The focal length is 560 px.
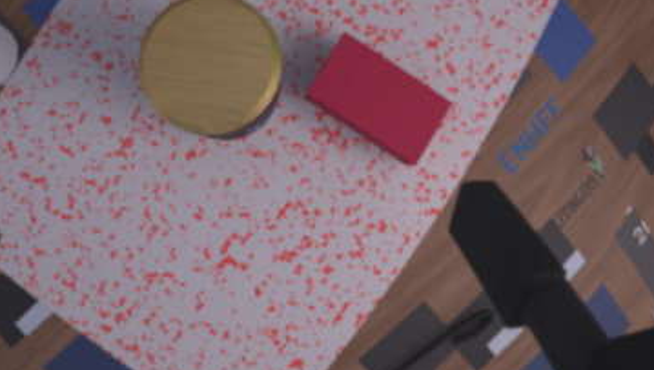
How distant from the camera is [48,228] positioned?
1.207 ft

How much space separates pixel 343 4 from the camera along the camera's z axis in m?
0.380

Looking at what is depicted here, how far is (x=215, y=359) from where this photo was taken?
0.385m

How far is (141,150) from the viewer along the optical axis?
1.219 feet

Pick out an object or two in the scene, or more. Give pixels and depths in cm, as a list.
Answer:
- can (212, 66): 26.6 cm
- block (378, 101): 35.1 cm

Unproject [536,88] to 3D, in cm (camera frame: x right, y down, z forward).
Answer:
(16.0, -6.8, 39.8)

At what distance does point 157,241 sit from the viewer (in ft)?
1.234

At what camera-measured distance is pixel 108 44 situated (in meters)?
0.365

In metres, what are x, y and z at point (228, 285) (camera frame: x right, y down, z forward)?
(-0.067, 0.071, 0.383)

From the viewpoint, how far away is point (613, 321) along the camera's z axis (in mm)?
416

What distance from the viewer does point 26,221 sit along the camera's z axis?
366 millimetres
